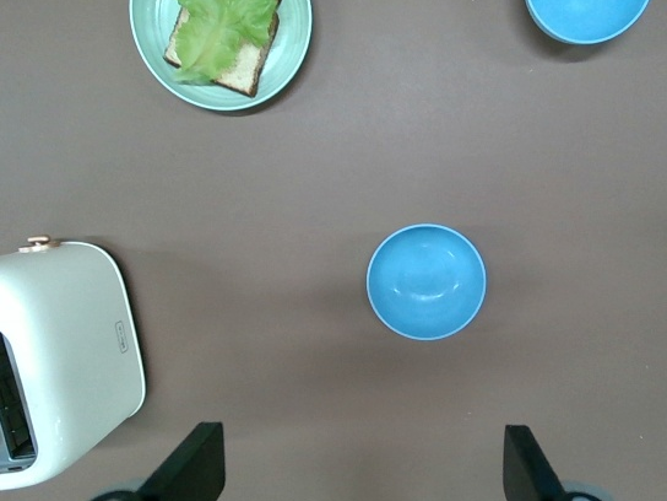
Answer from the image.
Operator: Right or left? Which way must the green bowl seen at column 153, row 10 be moved for it to appear horizontally centred in the photo?
Robot: right
Operator: What is the camera-frame offset (left/right, up/down, forward/back) of the green bowl seen at column 153, row 10 relative to the blue bowl seen at column 426, row 281?
Robot: left: 306 millimetres, up: 305 millimetres and back: 47 millimetres
Operator: Is the blue bowl seen at column 426, row 281 narrow enough for fingers limited to a 88 millimetres opening?
Robot: no
